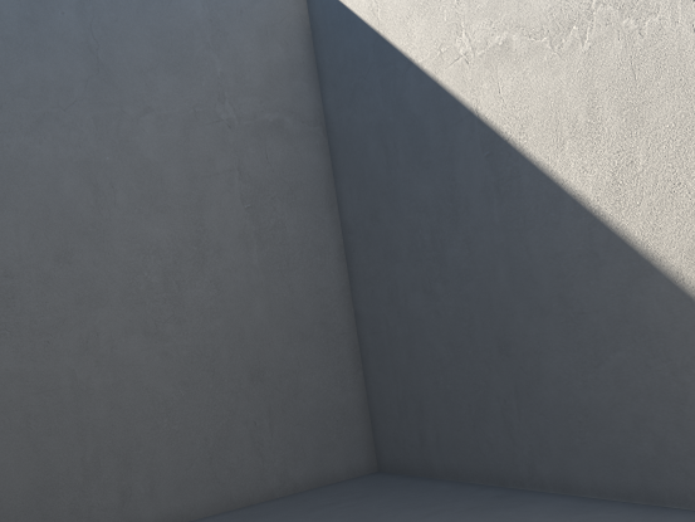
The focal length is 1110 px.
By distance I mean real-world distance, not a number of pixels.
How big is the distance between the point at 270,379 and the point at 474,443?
1142mm

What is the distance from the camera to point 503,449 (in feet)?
16.5

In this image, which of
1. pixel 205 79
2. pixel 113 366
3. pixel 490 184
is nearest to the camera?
pixel 490 184

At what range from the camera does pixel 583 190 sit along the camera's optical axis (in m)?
4.39

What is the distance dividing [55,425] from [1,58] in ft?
5.62

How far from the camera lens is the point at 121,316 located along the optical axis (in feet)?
17.6

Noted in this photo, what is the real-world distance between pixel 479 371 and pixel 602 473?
32.9 inches

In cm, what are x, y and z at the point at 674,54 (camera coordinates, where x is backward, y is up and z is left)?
(-392, 73, -116)

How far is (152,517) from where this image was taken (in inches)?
211

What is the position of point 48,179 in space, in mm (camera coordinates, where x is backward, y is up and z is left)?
(-5252, 383, 1400)

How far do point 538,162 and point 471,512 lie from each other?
1488 millimetres

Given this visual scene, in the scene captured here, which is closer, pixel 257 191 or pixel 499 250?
pixel 499 250

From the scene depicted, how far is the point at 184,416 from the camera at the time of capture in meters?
5.48

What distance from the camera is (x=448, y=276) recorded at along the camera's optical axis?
5244 mm

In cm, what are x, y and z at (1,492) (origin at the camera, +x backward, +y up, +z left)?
(-502, -103, 154)

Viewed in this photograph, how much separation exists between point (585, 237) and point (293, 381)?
78.1 inches

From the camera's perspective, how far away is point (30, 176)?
521 cm

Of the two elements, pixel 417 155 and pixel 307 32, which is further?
pixel 307 32

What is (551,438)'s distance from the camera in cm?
474

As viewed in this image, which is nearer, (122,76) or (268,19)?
(122,76)

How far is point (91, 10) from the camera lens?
543 cm

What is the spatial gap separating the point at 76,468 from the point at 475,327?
196 cm

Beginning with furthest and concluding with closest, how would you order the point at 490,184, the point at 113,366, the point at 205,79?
the point at 205,79 > the point at 113,366 > the point at 490,184
